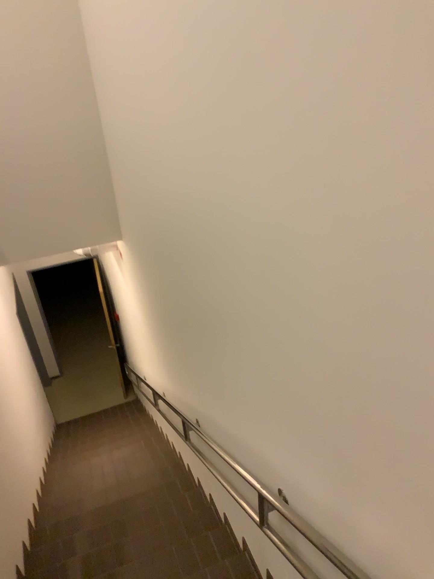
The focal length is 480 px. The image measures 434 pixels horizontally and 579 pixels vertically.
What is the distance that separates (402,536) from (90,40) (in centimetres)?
297

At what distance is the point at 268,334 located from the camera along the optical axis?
1.38 metres

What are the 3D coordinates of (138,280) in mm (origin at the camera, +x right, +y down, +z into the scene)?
(-648, -23, 3994)

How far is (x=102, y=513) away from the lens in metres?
3.35

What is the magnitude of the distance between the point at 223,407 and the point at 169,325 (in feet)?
2.86

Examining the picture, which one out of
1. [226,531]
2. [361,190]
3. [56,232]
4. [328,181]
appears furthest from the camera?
[56,232]

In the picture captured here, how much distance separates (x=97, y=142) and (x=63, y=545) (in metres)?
2.74

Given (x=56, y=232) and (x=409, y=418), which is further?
(x=56, y=232)

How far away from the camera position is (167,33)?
1.56m

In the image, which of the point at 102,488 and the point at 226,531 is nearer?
the point at 226,531

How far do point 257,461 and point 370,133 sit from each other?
1.40m

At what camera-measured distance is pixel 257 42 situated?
100 centimetres

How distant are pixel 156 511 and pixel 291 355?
2.40 meters

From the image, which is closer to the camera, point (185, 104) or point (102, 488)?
point (185, 104)

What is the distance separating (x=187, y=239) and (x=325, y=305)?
1.06 m

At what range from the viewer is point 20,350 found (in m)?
4.91

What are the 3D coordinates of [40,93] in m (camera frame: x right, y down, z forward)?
(-1.18, -1.28, 3.24)

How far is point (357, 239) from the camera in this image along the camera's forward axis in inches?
33.3

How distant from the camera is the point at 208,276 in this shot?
72.5 inches

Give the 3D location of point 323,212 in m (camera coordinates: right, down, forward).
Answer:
(0.21, -0.14, 0.94)

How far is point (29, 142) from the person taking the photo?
3365mm

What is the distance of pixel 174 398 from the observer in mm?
3414

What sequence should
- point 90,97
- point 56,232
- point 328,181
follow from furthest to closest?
1. point 56,232
2. point 90,97
3. point 328,181
